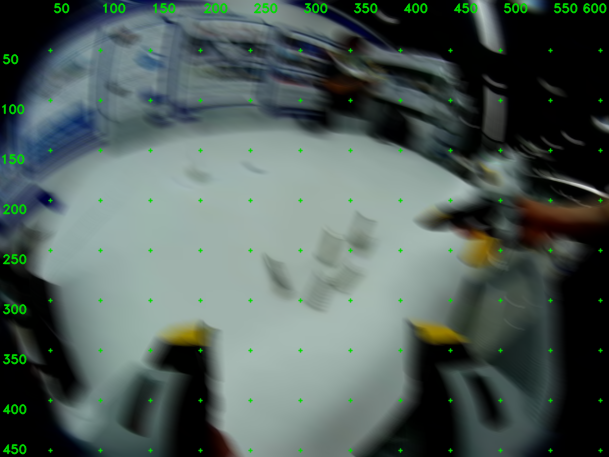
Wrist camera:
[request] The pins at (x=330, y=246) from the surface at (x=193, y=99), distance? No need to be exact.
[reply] about 83 inches
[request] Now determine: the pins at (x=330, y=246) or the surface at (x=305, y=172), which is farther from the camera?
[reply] the surface at (x=305, y=172)
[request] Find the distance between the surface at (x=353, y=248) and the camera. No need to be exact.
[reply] about 14 inches
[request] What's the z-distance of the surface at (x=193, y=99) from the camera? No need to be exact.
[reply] about 56 inches
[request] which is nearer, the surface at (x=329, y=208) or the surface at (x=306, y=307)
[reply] the surface at (x=306, y=307)
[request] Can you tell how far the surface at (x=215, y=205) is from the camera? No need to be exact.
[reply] about 15 inches
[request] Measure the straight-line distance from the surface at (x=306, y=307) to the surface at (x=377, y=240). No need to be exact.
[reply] about 8 inches
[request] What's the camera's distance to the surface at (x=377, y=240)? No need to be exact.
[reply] about 15 inches
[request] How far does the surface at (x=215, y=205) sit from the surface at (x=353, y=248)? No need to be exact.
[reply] about 11 inches
